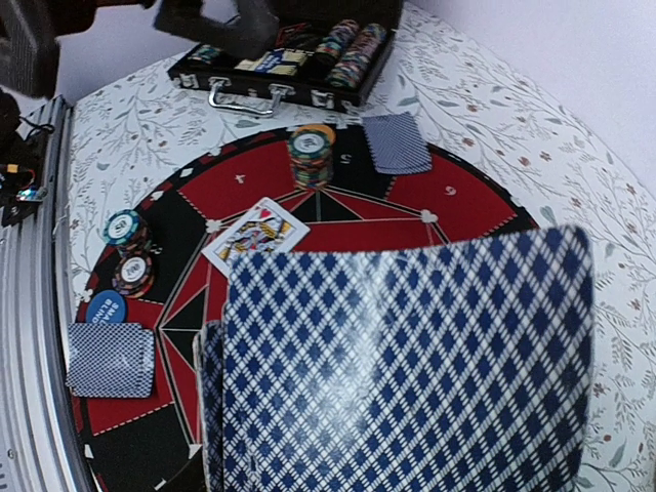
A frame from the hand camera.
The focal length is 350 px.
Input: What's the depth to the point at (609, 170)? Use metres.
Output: Approx. 0.37 metres.
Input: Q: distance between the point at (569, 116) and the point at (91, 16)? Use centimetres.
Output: Approx. 58 centimetres.
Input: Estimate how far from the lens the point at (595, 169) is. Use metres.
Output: Approx. 0.37 metres.
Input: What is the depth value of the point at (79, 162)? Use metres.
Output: Approx. 0.39 metres.
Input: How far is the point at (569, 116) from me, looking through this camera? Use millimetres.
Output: Approx. 422 millimetres.
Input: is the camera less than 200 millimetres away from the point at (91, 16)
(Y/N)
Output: Y.
